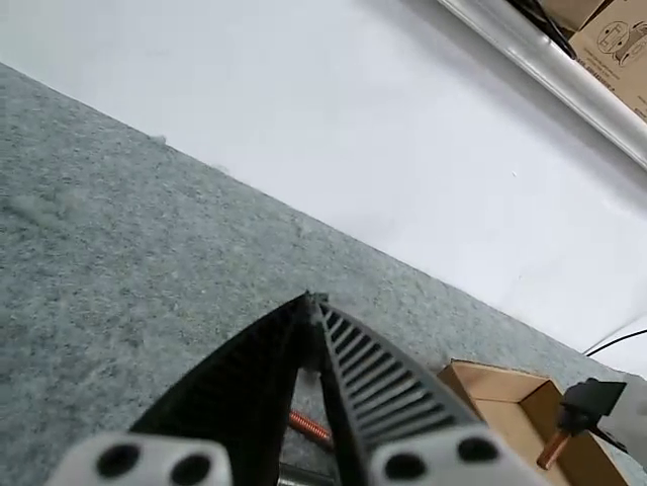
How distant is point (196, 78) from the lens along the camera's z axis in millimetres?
408

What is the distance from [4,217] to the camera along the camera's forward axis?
0.872 feet

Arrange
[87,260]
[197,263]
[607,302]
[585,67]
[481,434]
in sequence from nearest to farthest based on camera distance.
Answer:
[481,434] → [87,260] → [197,263] → [585,67] → [607,302]

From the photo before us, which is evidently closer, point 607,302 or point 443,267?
point 443,267

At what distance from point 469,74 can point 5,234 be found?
0.394 metres

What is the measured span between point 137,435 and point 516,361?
514mm

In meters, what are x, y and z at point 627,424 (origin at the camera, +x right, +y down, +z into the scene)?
(0.181, 0.108, 0.270)

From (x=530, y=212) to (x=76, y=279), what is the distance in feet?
1.541

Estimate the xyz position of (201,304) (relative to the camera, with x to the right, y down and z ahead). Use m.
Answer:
(-0.080, 0.040, 0.303)

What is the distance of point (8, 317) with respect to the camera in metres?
0.222

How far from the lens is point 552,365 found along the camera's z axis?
56.9 cm

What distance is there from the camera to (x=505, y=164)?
19.29 inches

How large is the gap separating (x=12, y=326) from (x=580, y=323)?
2.200 ft

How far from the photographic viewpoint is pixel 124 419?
216 millimetres

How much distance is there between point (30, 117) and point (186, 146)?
0.130m

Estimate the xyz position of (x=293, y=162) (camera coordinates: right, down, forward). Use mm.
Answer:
(-29, -82, 462)

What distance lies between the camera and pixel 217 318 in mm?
301

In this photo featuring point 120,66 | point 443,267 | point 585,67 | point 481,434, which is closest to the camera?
point 481,434

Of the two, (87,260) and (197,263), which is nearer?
(87,260)

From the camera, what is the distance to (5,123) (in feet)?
1.077

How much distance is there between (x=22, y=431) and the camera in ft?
0.617

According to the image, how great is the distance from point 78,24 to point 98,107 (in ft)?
0.225
